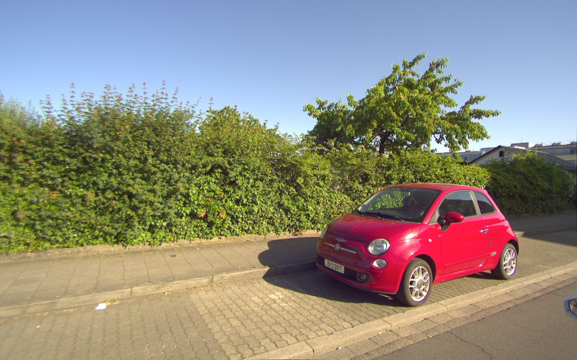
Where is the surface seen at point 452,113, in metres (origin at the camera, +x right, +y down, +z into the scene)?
(5.76, -2.36, 10.54)

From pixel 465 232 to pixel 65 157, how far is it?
6.47 metres

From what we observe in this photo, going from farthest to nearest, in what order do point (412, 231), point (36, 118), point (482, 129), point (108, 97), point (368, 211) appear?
1. point (482, 129)
2. point (108, 97)
3. point (36, 118)
4. point (368, 211)
5. point (412, 231)

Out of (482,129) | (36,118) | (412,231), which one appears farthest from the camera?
(482,129)

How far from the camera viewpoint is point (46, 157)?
16.2 feet

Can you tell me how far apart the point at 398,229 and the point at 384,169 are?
499 centimetres

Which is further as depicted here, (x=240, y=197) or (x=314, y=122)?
(x=314, y=122)

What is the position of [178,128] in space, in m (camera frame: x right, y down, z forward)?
(-2.20, -1.01, 5.79)

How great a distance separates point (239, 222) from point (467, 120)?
330 inches

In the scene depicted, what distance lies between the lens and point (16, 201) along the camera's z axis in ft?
15.5

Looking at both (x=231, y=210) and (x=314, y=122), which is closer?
(x=231, y=210)

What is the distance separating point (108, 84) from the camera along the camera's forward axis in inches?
210

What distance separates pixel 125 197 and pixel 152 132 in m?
1.25

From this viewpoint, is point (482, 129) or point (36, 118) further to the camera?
point (482, 129)

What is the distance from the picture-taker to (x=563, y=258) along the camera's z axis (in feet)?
19.7

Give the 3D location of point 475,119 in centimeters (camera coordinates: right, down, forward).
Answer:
(651, -211, 1043)

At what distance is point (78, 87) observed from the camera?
500 cm

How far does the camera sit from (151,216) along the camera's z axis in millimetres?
5489

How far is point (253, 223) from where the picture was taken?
6.56 meters

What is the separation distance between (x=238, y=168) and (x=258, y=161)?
504mm

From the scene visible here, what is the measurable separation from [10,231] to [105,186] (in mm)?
1407

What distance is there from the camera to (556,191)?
1508cm

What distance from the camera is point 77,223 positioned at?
5011 mm
